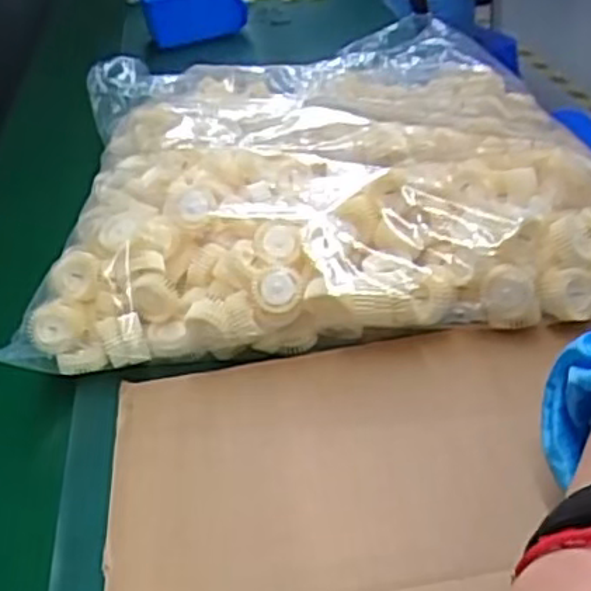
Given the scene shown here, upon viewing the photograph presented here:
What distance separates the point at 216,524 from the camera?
40.5cm

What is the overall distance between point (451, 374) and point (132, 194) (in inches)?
10.01

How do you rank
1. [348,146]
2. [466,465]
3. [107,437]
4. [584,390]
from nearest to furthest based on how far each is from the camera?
[584,390] < [466,465] < [107,437] < [348,146]

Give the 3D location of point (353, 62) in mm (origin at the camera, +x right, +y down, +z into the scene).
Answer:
(59, -238, 842)

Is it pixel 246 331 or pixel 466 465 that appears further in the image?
pixel 246 331

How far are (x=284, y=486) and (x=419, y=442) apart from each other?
77 mm

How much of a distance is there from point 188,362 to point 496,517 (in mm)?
226

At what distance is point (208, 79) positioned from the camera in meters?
0.770

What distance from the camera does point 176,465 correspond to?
447mm

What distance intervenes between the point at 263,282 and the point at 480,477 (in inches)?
6.89

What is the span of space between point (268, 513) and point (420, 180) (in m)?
0.234

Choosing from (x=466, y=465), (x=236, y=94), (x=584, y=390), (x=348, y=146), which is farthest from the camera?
(x=236, y=94)

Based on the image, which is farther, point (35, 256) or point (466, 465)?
point (35, 256)

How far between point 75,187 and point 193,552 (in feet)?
1.585

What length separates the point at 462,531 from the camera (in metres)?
0.387

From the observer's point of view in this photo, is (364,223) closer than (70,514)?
No

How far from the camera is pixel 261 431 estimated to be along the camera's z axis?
0.456m

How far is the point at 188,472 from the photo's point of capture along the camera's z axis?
0.441 m

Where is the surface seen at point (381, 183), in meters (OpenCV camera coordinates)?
(0.055, -0.072, 0.525)

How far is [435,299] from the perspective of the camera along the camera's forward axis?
497 mm

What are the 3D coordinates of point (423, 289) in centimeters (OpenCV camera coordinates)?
(7.8, -0.3, 49.9)

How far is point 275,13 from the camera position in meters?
1.184

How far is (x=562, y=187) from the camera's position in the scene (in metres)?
0.545
